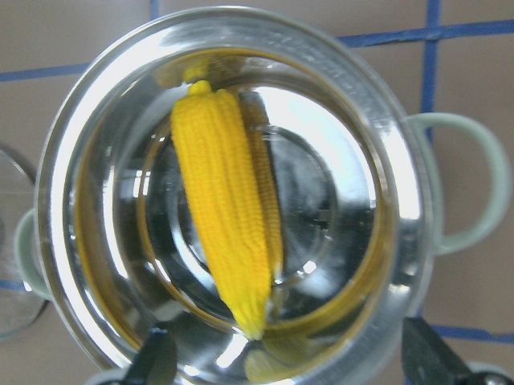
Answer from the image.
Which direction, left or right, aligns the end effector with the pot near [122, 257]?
left
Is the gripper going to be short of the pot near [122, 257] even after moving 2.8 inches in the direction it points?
yes
